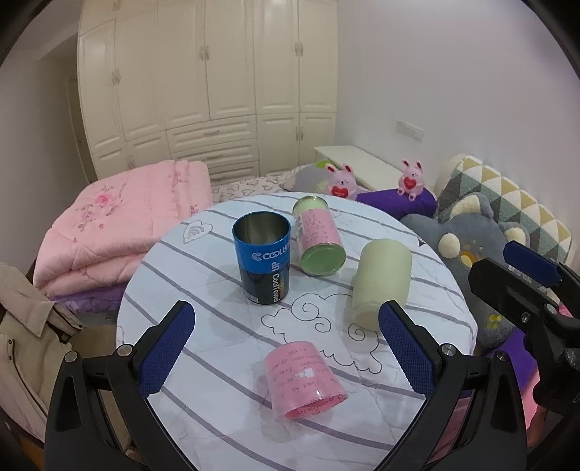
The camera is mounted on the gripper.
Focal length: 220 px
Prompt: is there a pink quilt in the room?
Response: Yes, there is.

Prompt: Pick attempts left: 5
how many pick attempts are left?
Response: There are 5 pick attempts left.

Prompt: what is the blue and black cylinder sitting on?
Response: The blue and black cylinder is on the round table.

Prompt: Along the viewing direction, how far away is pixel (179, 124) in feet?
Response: 5.0 feet

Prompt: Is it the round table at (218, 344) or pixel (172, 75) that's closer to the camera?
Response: the round table at (218, 344)

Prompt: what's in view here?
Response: A striped round table with four cylinder-like items on it, a folded pink quilt, white cabinets, plush toys and black gripper fingers.

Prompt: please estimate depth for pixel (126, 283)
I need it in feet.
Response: 2.4 feet

